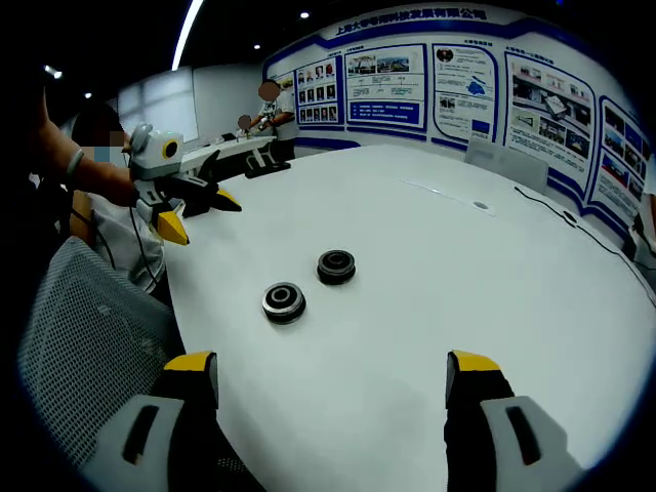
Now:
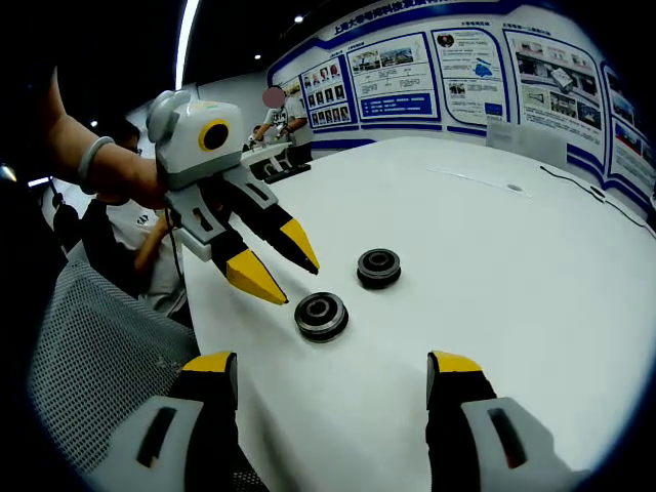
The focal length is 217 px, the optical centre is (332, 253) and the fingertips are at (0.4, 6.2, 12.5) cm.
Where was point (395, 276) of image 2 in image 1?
[349, 274]
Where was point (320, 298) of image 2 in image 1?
[283, 287]
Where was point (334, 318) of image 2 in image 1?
[293, 304]
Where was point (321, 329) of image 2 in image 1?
[281, 312]
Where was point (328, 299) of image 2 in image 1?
[290, 288]
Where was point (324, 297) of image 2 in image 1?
[286, 286]
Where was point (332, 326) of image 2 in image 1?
[291, 310]
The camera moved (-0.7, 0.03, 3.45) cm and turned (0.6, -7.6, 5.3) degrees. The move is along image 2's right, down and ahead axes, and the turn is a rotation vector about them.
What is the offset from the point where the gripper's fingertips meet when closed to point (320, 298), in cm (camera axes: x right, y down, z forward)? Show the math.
In image 1: (283, 287)
Lens distortion: small
Without the rotation = (283, 287) rotated by (-0.6, 7.6, -5.3) degrees = (316, 292)
Shift in y = 292 - 298 = -6 px, too small to triangulate
Estimated depth ≈ 18.0 cm
Right of the camera = (x - centre x) × depth / focal length = (320 - 332) × 18.0 / 217 = -1.0 cm
Down from the camera = (y - centre y) × depth / focal length = (298 - 253) × 18.0 / 217 = 3.7 cm
From the fingertips = (right, down, depth) - fingertips = (-1.0, 3.7, 18.0) - (0.4, 6.2, 12.5) = (-1.4, -2.5, 5.5) cm
Between the fingers? no
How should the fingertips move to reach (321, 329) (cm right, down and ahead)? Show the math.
In image 1: (281, 312)
Lens distortion: small
Without the rotation = (281, 312) rotated by (-0.6, 7.6, -5.3) degrees = (316, 316)
Shift in y = 316 - 329 = -13 px
Pixels from centre = 316 - 253 = 63 px
Depth = (focal length × move down - pixels from centre × move ahead) / shift = (217 × 0.03 - 63 × 3.45) / (-13) = (6.51 - 217.35) / (-13) = -210.84 / (-13) = 16.2 cm
Right of the camera ≈ -0.8 cm
Down from the camera ≈ 5.9 cm
From the fingertips = (right, down, depth) - fingertips = (-0.8, 5.9, 16.2) - (0.4, 6.2, 12.5) = (-1.2, -0.3, 3.7) cm
Between the fingers? no
